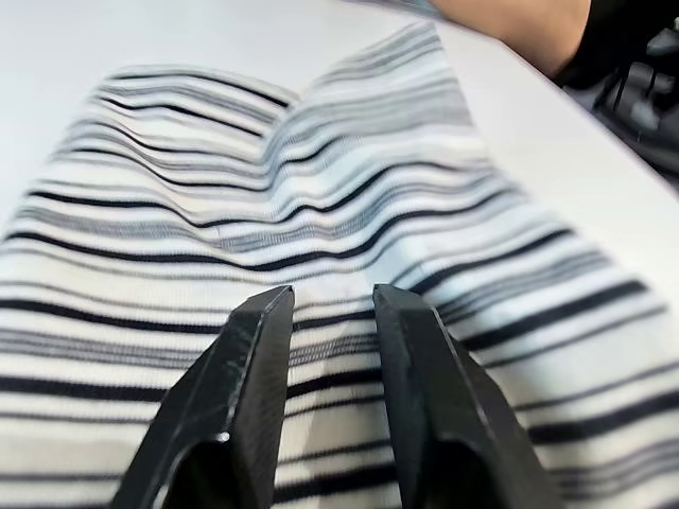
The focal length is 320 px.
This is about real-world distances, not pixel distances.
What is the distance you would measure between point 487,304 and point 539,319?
1.4 cm

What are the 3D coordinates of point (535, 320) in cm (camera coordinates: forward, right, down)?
(8.9, 5.4, 1.3)

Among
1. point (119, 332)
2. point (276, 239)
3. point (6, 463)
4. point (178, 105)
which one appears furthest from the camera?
point (178, 105)

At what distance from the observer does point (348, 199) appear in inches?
5.37

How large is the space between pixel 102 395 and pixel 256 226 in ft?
0.25

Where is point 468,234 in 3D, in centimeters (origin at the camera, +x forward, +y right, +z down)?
(11.5, 4.6, -1.4)

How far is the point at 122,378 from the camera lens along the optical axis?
8.5 cm

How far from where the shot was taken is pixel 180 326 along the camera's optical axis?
0.319ft

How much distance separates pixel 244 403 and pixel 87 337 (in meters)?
0.06

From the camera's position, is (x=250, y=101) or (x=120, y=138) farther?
(x=250, y=101)

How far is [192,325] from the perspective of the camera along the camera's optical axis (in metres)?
0.10

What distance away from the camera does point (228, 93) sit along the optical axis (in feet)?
0.63

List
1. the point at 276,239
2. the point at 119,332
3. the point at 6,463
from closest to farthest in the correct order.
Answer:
the point at 6,463, the point at 119,332, the point at 276,239

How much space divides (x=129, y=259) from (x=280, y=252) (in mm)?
50

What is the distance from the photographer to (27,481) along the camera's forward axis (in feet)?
0.22

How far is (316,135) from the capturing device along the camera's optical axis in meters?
0.17

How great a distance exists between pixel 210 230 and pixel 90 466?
0.08 metres

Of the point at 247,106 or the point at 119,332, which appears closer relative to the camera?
the point at 119,332

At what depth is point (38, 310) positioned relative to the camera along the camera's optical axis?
0.09 m

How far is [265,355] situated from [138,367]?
44 millimetres

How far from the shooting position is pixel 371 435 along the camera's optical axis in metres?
0.09

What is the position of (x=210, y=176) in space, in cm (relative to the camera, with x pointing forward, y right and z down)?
(14.7, -5.8, -4.4)

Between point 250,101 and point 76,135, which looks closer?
point 76,135
